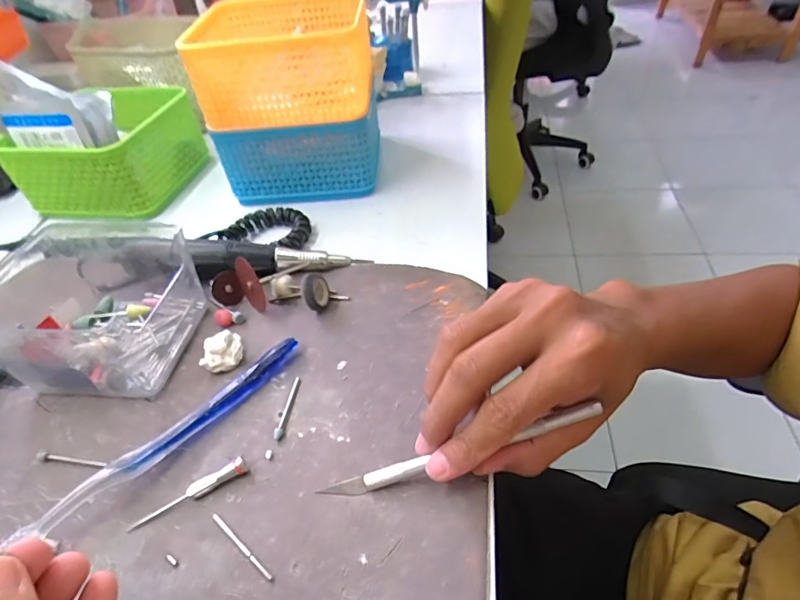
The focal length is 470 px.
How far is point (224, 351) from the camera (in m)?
0.280
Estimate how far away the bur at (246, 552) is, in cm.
21.3
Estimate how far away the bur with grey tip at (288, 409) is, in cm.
26.3
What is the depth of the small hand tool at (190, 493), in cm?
23.0
